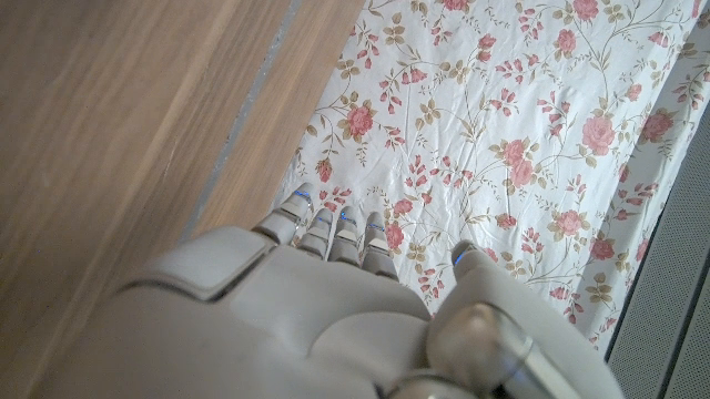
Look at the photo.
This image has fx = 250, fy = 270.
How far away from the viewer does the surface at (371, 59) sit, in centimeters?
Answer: 54 cm
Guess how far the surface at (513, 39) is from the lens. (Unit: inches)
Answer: 22 in
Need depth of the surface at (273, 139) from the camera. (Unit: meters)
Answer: 0.36 m
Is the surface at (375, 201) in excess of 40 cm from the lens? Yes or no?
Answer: yes
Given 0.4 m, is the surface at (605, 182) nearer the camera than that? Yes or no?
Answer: no
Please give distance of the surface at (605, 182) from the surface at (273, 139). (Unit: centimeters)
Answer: 76 cm
